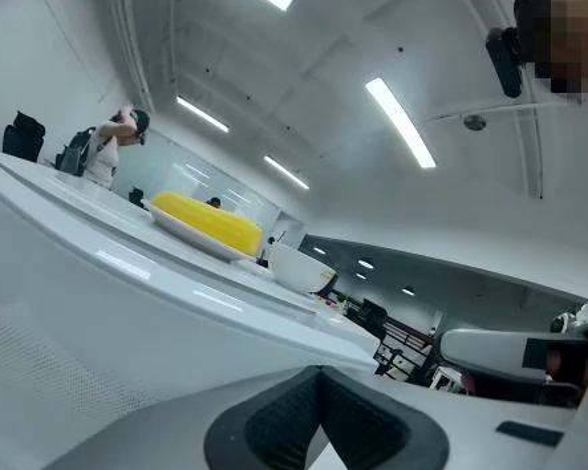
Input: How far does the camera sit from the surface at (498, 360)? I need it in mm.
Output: approximately 69 mm
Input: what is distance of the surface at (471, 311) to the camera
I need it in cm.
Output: approximately 400.6 cm
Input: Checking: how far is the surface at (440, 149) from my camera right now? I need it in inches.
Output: approximately 102.4 in
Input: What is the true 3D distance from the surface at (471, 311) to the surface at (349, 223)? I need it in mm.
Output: approximately 4308 mm
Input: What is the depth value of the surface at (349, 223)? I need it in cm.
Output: approximately 453.4 cm
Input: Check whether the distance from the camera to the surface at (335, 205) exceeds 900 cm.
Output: no
